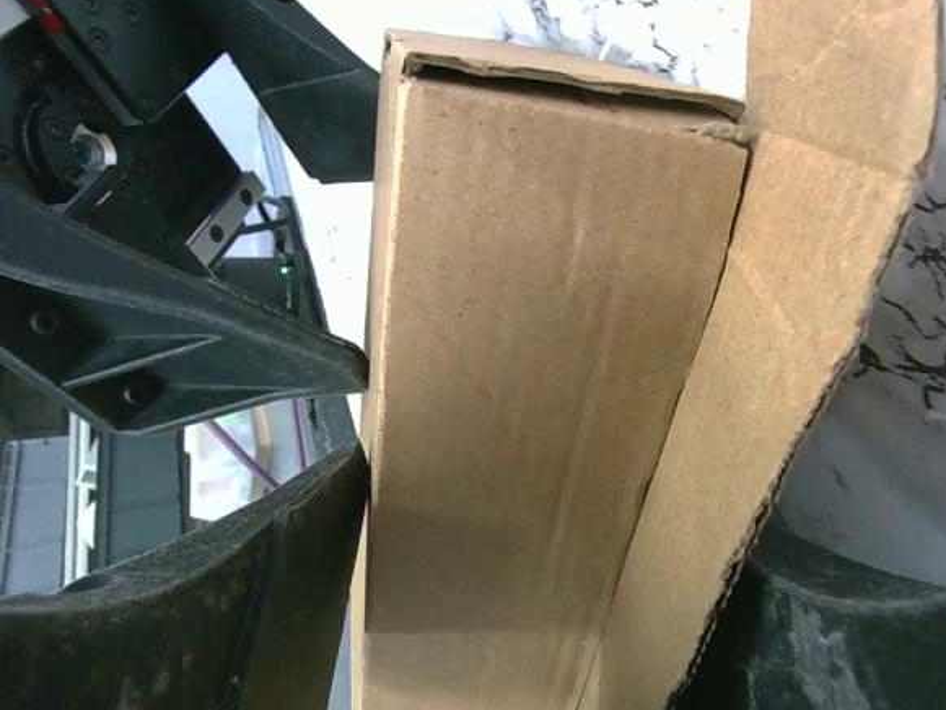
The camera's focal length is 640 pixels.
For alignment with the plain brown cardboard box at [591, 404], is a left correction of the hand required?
no
